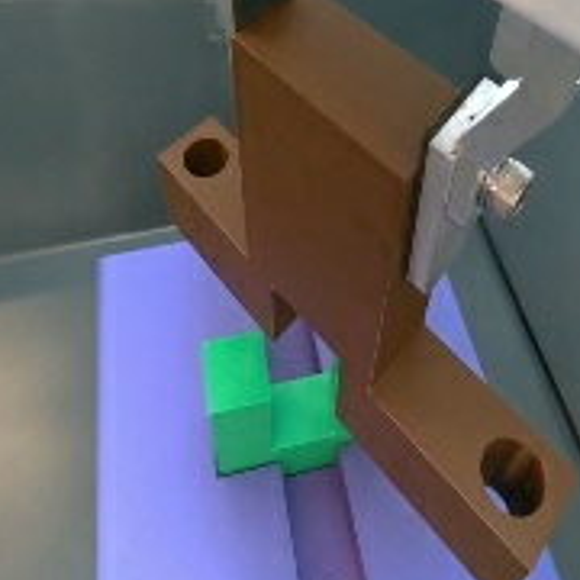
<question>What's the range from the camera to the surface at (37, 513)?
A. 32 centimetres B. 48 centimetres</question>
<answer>A. 32 centimetres</answer>
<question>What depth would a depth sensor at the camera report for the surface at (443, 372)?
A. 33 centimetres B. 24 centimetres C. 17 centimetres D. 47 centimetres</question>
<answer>C. 17 centimetres</answer>
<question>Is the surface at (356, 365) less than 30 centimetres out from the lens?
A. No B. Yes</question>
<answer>B. Yes</answer>
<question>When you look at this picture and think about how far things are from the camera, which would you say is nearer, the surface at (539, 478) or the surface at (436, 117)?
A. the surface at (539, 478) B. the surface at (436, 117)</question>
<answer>B. the surface at (436, 117)</answer>
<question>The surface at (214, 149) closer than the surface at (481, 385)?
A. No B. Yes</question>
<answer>A. No</answer>
